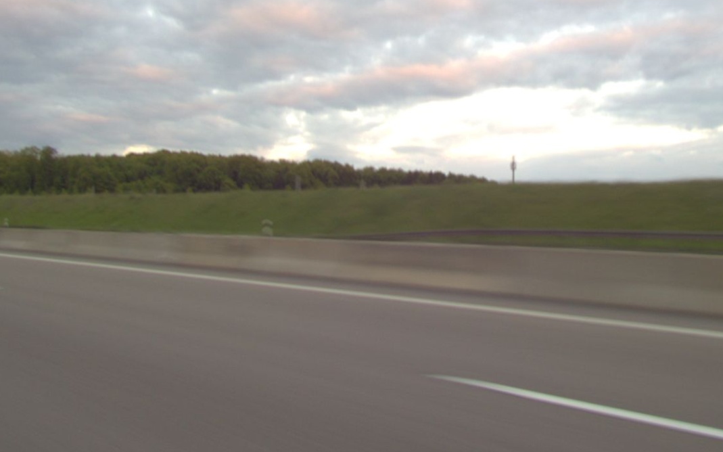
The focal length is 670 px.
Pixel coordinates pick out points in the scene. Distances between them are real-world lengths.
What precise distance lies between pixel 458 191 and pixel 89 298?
1314 inches

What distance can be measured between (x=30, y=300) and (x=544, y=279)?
8749mm

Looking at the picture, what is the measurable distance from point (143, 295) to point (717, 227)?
2601 cm

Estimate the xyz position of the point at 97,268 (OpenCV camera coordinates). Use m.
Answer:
(-7.13, 1.12, 19.02)

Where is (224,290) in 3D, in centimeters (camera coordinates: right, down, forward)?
(-257, 118, 1301)

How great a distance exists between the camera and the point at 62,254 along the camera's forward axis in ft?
78.5

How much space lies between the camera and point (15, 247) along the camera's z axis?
27351 mm

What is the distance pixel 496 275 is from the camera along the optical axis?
11441 mm

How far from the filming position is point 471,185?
4425 centimetres

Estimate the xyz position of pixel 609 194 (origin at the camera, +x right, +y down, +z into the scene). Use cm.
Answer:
(1344, -166, 3551)

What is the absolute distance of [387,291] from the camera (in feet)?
40.8

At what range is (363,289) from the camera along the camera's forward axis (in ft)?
42.2

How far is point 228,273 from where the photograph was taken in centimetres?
1673

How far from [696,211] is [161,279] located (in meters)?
25.5

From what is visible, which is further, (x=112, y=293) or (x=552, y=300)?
(x=112, y=293)

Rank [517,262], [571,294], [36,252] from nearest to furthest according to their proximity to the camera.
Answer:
[571,294], [517,262], [36,252]

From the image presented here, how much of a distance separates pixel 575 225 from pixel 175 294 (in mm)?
26045

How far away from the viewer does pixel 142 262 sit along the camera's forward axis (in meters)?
19.9

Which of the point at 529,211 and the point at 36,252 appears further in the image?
the point at 529,211

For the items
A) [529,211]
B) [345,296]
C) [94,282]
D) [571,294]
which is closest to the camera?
[571,294]

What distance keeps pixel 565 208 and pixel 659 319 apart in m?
28.2

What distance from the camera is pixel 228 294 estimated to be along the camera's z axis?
1255cm

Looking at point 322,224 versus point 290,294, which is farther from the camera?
point 322,224
